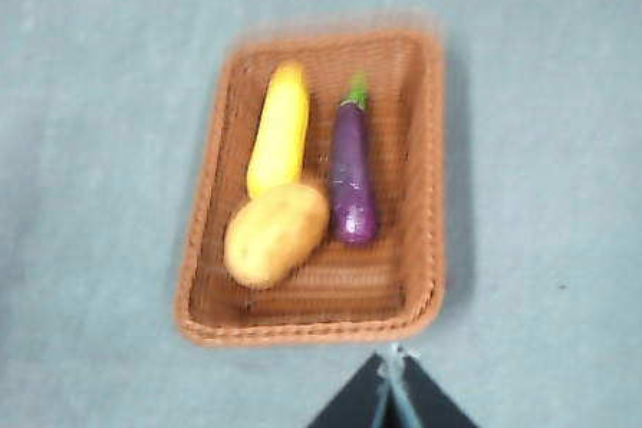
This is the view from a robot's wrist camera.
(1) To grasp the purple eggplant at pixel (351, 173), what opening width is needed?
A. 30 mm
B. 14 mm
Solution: A
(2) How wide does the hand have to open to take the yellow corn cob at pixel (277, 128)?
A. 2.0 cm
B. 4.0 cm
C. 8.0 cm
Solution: B
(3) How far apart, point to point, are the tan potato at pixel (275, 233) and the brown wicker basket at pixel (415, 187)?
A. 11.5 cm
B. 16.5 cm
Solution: A
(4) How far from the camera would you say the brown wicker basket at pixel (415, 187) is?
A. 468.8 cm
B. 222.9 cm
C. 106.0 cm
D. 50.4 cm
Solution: D
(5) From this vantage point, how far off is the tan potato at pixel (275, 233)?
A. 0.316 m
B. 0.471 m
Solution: B
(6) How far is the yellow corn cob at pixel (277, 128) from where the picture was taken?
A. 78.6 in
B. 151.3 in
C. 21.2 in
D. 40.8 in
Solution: C
